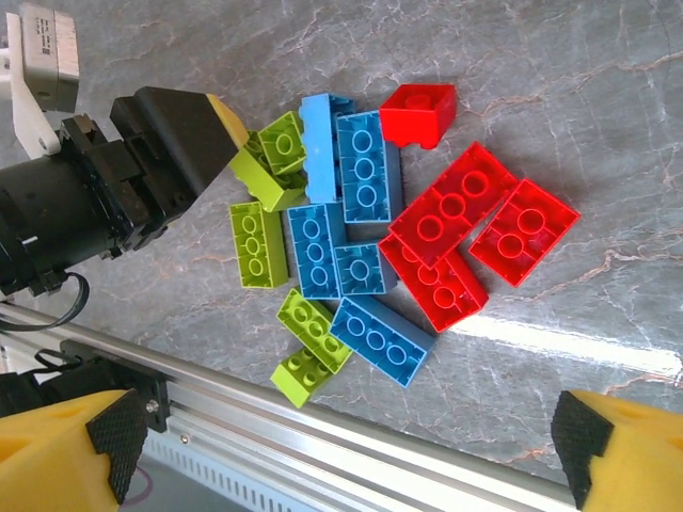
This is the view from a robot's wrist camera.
1. The blue brick at (376, 333) narrower than 1 cm? Yes or no?
No.
2. To get the blue lego at (318, 109) onto the blue brick at (376, 333), is the required image direction down or up?
down
3. which way would the red lego at (531, 221) have to go, left or right, to be in the middle of the frame horizontally?
left
4. Quick check: is the red lego at (531, 221) less than 6 cm wide? Yes or no?
Yes.
